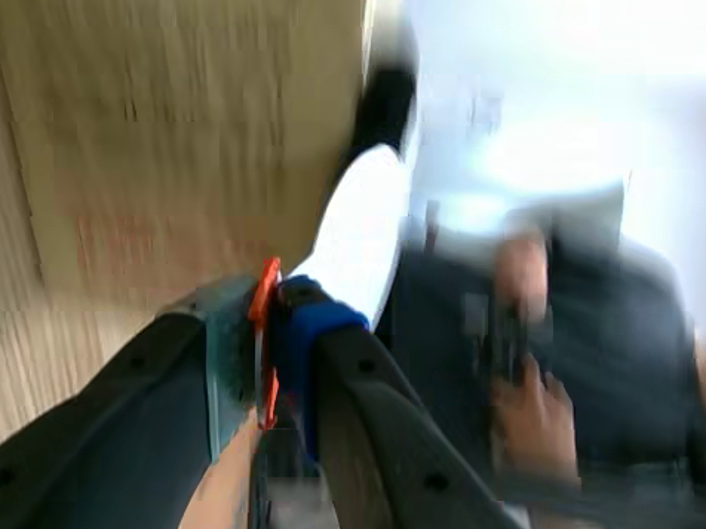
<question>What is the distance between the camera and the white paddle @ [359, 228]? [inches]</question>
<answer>about 7.1 inches</answer>
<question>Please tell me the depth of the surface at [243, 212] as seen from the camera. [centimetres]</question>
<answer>about 17.3 centimetres</answer>
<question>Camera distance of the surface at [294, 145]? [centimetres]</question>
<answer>about 15.9 centimetres</answer>
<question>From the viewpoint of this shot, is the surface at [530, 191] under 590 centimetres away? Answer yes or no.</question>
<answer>yes</answer>
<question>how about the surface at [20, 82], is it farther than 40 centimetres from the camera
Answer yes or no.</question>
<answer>no</answer>
